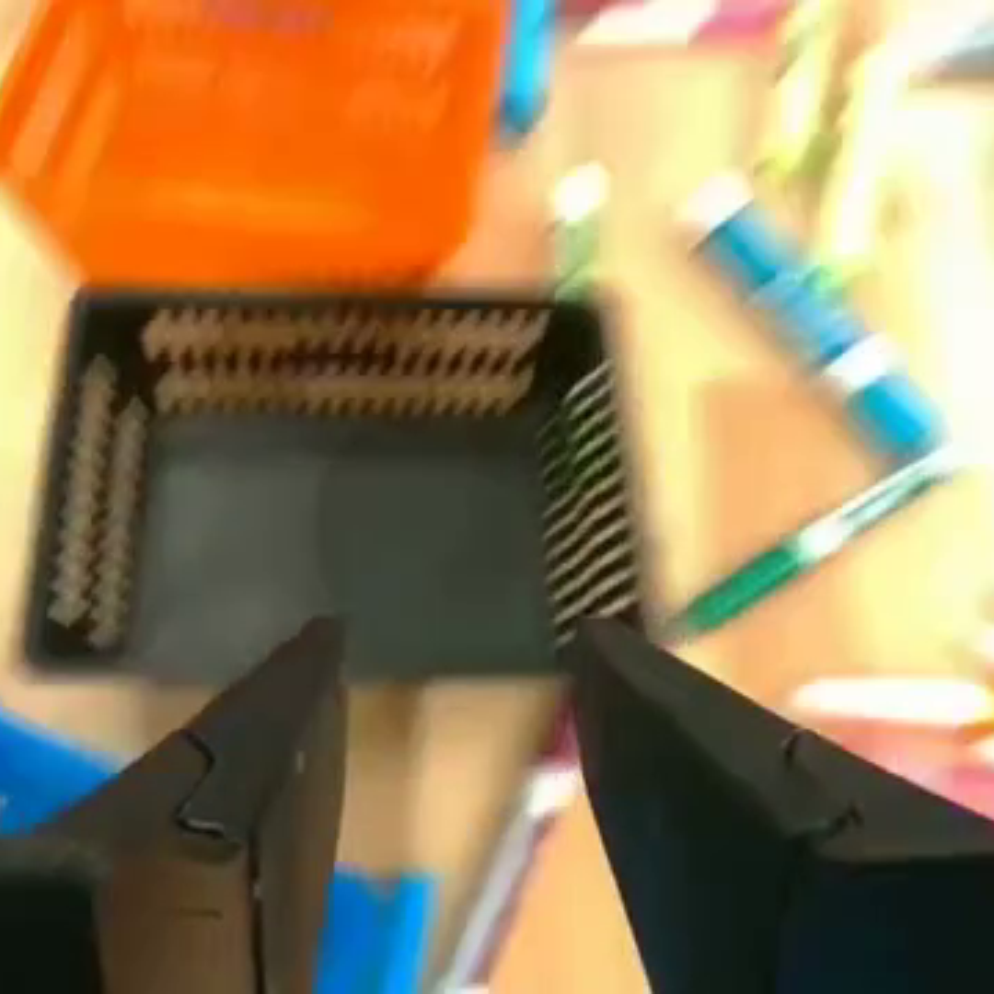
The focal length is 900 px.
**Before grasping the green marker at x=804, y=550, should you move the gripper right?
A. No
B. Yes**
B. Yes

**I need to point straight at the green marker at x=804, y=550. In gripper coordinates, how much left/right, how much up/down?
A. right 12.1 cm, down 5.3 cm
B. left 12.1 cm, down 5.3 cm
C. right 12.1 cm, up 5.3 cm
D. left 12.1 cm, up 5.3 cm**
A. right 12.1 cm, down 5.3 cm

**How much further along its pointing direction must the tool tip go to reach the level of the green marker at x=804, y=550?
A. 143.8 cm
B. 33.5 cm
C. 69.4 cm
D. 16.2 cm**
D. 16.2 cm

